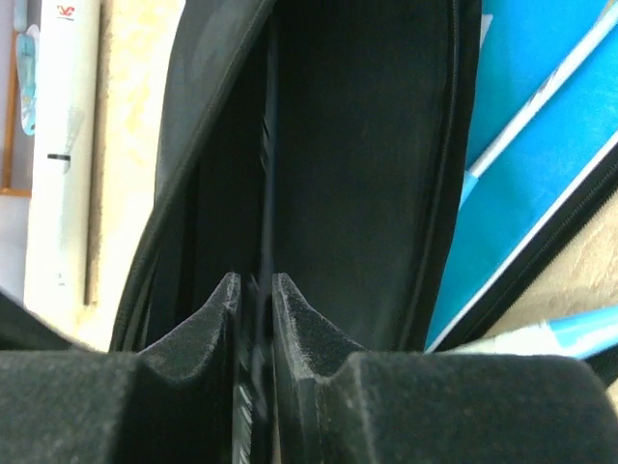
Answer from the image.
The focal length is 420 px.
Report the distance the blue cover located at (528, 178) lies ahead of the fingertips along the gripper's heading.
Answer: About 0.081 metres.
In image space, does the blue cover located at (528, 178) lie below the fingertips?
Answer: No.
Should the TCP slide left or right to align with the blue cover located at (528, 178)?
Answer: I'd say right.
